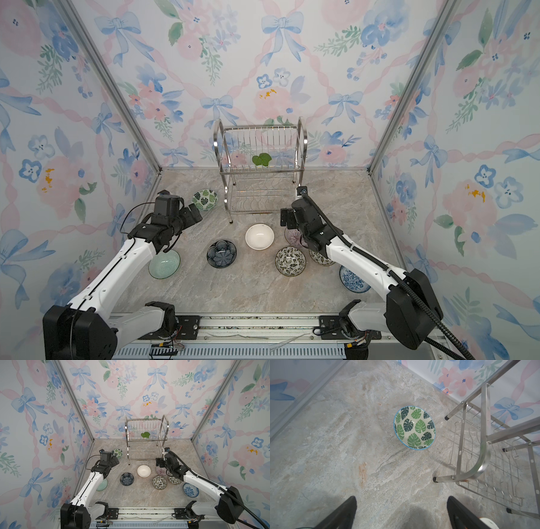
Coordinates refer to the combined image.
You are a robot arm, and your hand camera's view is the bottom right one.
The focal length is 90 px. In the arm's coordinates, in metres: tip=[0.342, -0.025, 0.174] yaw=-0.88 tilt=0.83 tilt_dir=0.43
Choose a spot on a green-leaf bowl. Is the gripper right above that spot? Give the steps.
Green-leaf bowl: pixel (414, 427)
Going straight down, the gripper lands at: (384, 488)
Error right in the image ~ 0.085 m
Error up in the image ~ 0.171 m
Image right, in the arm's axes = (cos(yaw), sin(yaw)) = (cos(-0.88), sin(-0.88)) = (0.637, -0.771)
Image up, in the arm's axes = (-sin(yaw), cos(yaw)) = (0.771, 0.637)
Move = error right * image right + error up * image up = 0.085 * (0.637, -0.771) + 0.171 * (0.771, 0.637) = (0.186, 0.043) m
New position = tip + move = (0.342, -0.025) + (0.186, 0.043) = (0.528, 0.018) m
Distance to move = sqrt(0.186**2 + 0.043**2) = 0.191 m
Lined up (within 0.02 m)? 0.191 >= 0.02, so no
